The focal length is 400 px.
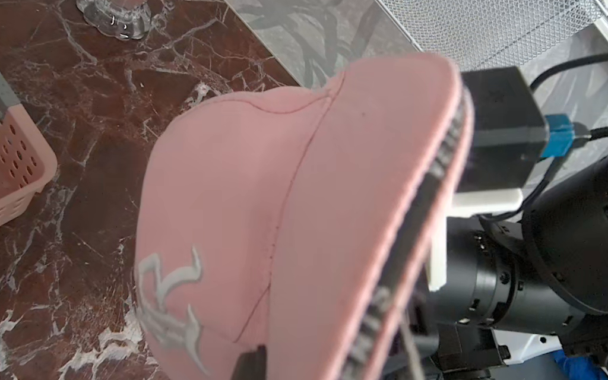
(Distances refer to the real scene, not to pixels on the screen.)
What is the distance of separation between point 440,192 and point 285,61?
0.72m

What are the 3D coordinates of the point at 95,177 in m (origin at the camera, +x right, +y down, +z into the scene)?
(-0.218, -0.013, 0.401)

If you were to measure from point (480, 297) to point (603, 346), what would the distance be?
8.8cm

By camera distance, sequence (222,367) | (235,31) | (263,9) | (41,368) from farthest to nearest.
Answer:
1. (263,9)
2. (235,31)
3. (41,368)
4. (222,367)

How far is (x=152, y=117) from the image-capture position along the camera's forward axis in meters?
0.47

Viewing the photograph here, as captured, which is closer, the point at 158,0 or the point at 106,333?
the point at 106,333

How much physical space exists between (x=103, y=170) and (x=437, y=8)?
507 millimetres

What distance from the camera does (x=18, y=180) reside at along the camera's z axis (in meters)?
0.33

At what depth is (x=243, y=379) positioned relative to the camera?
0.272 ft

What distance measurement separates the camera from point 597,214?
17.7 centimetres

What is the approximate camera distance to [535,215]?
207 mm

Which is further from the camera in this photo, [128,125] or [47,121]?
[128,125]

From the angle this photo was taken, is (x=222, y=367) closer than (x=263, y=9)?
Yes

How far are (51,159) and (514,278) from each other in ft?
1.06

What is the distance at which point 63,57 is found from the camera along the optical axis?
0.42 meters

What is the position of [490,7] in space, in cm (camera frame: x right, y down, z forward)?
(26.1, -24.3, 55.9)

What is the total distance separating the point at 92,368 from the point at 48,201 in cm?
14.7

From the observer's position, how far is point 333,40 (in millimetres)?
688

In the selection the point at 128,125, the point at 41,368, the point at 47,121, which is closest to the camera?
the point at 41,368

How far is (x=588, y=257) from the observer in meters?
0.18

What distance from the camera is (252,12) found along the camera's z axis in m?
0.71

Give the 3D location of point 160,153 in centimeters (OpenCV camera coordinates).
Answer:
(-5.2, -1.3, 14.1)

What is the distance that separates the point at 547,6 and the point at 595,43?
0.10 m
